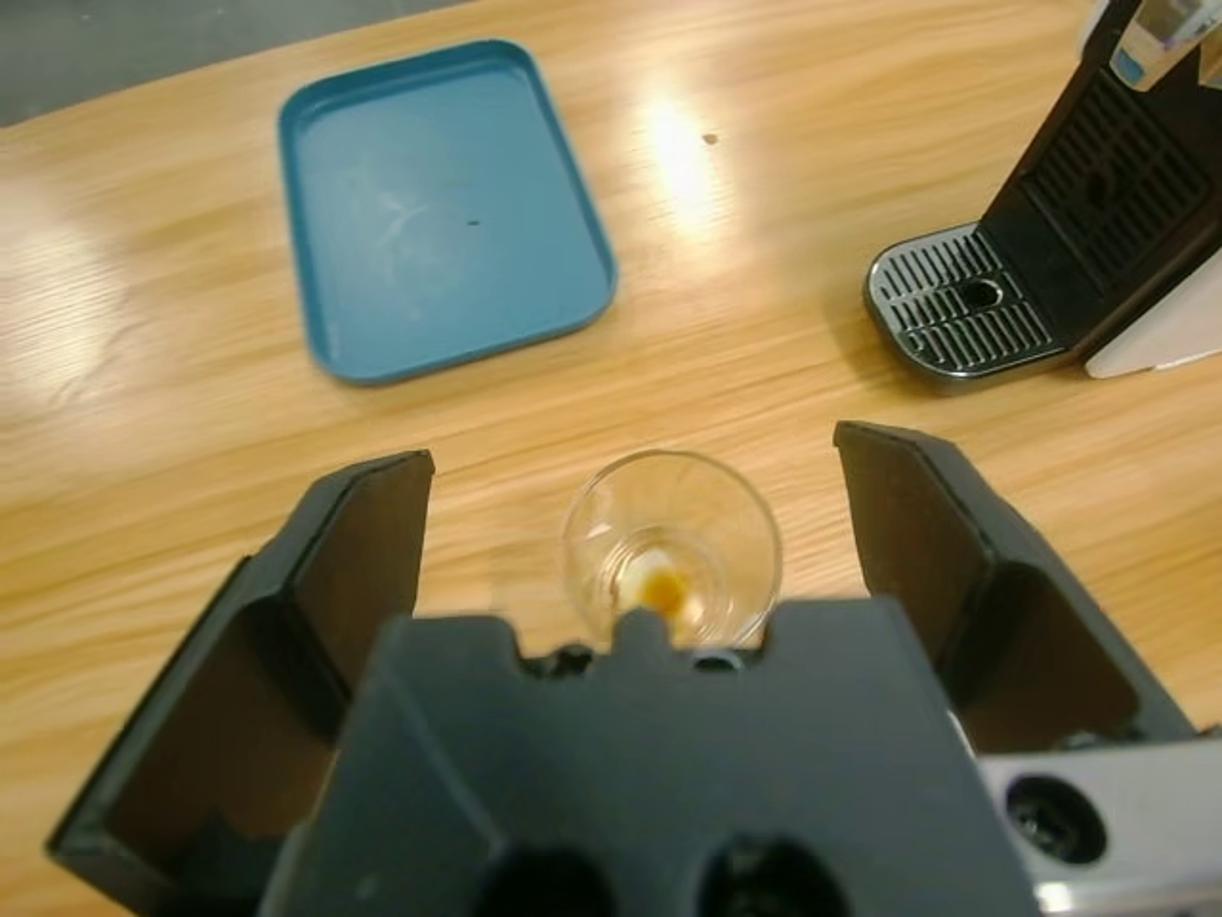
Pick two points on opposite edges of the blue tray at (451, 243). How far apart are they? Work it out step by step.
Physical span ≈ 17.1 cm
Edge pixels: (295, 245), (578, 174)
Span in the image = √((578 − 295)² + (245 − 174)²) = 292 px
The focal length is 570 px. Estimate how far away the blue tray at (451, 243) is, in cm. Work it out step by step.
Distance = focal length × physical span / span in the image = 570 × 17.1 / 292 = 33.4 cm
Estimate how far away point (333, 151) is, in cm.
35.7
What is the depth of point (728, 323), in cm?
30.6
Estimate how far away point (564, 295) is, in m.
0.313
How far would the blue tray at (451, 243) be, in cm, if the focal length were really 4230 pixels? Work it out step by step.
Distance = focal length × physical span / span in the image = 4230 × 17.1 / 292 = 247.7 cm
